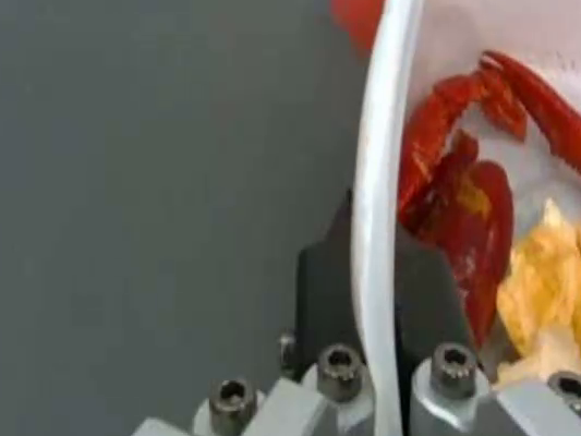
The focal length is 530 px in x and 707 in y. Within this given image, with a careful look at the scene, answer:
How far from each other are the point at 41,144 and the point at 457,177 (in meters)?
0.149

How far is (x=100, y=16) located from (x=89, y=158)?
0.065m

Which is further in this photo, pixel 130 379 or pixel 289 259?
pixel 289 259

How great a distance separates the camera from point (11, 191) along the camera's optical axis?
0.185m

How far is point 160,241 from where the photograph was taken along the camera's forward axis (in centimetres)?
19.5

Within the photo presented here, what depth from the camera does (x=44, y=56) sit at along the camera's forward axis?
0.722 ft

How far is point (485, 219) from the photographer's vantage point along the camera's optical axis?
163 mm

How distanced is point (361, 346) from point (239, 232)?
0.115 m

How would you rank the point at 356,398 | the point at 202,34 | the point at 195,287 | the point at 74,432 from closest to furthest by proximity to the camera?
the point at 356,398 → the point at 74,432 → the point at 195,287 → the point at 202,34

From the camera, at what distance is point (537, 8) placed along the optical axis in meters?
0.174

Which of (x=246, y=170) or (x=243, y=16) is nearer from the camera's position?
(x=246, y=170)

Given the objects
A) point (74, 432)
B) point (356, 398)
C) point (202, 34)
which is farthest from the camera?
point (202, 34)

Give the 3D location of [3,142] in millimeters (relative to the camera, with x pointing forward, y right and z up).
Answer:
(193, -102, 20)

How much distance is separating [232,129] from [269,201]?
1.25 inches

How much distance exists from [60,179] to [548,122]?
0.570 ft

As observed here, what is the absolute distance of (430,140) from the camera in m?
0.159

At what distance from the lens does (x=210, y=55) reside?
0.836 ft

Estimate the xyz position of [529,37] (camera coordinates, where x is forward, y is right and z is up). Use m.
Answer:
(0.178, 0.082, 0.047)

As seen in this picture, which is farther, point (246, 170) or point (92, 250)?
point (246, 170)

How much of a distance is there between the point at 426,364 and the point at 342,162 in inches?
6.25

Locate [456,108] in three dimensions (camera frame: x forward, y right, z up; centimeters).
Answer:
(16.7, 5.3, 2.6)

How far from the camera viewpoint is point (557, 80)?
0.614 feet

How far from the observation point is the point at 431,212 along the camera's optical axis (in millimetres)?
163
